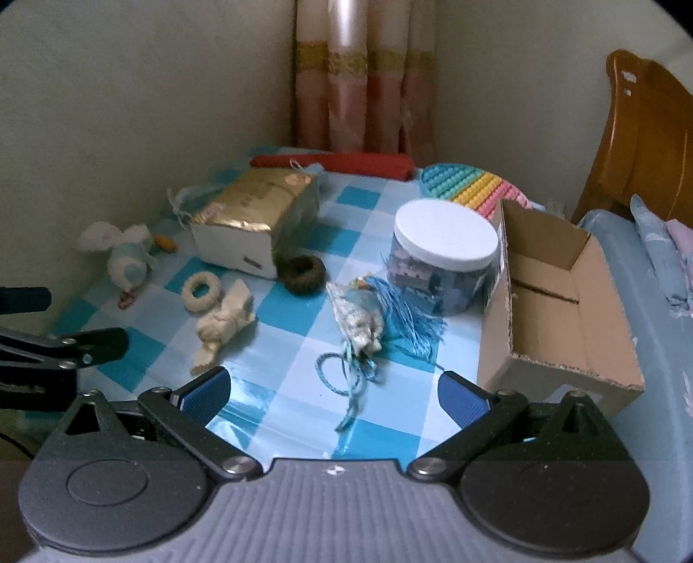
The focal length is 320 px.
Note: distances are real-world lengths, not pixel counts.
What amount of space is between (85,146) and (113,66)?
3.75 inches

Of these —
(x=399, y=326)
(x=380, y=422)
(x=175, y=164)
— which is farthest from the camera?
(x=175, y=164)

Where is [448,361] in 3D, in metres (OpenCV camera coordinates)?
(0.090, 0.052, 0.249)

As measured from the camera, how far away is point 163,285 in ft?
0.978

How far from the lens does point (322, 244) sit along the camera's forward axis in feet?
1.156

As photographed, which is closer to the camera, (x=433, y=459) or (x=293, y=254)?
(x=433, y=459)

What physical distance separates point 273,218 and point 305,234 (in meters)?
0.074

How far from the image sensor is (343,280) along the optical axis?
0.313 metres

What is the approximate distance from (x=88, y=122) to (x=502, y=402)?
403mm

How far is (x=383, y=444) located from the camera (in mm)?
199

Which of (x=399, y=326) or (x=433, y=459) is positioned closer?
(x=433, y=459)

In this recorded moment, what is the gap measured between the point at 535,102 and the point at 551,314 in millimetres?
964

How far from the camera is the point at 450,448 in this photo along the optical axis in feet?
0.221

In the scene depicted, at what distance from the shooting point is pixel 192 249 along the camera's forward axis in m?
0.341

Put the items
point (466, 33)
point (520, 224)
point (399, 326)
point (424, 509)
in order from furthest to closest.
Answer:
point (466, 33)
point (520, 224)
point (399, 326)
point (424, 509)

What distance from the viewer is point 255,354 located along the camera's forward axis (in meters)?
0.248

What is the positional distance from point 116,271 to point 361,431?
0.270 metres

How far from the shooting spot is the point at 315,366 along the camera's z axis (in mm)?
241

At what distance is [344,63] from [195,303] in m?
0.489

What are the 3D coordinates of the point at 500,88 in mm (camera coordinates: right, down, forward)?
(551, -706, 821)

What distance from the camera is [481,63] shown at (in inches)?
30.90

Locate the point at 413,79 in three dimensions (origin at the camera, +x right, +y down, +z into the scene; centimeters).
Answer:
(19.3, -55.6, 67.1)

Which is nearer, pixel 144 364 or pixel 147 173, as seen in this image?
pixel 144 364
